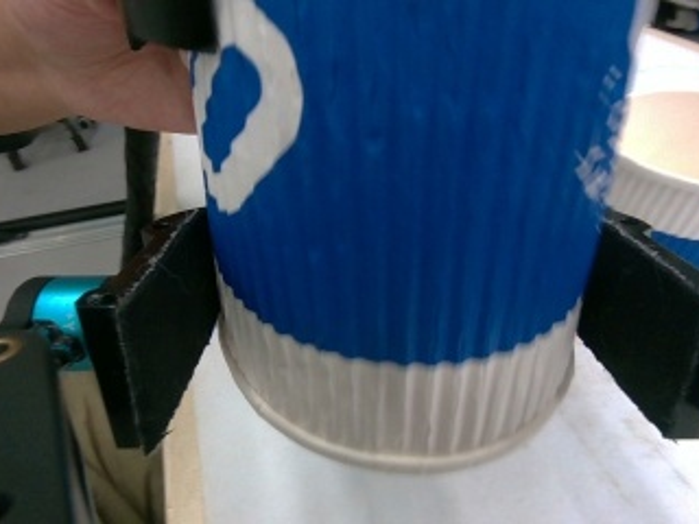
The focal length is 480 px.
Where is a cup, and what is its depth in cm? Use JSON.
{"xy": [407, 121], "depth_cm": 6.0}
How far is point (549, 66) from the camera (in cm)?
6.5
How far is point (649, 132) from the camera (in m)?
0.20
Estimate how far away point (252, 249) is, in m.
0.08
